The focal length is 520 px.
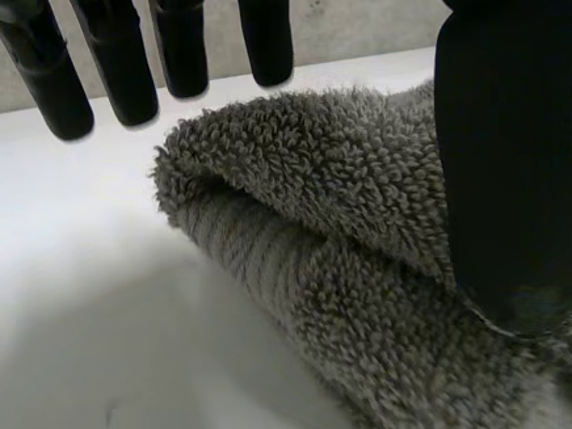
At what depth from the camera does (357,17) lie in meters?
0.709

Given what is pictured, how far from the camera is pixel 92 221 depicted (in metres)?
0.306

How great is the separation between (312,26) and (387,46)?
12.7 cm

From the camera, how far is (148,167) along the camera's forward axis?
382 mm

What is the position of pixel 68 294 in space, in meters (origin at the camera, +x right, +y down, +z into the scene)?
(-0.103, 0.038, 0.240)

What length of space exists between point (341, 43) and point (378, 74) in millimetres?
110

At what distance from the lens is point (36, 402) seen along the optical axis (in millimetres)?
184

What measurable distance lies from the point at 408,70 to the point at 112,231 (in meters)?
0.473

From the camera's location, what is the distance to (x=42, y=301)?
236 millimetres

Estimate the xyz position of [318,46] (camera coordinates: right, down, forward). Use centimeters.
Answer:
(4.3, -22.6, 69.9)

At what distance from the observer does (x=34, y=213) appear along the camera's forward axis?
0.318m

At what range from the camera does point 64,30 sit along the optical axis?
55.9 centimetres

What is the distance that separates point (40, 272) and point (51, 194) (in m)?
0.100

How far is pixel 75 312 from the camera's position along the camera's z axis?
0.228m

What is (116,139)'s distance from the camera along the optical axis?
0.442 meters

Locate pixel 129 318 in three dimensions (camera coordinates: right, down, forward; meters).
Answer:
(-0.070, 0.046, 0.225)
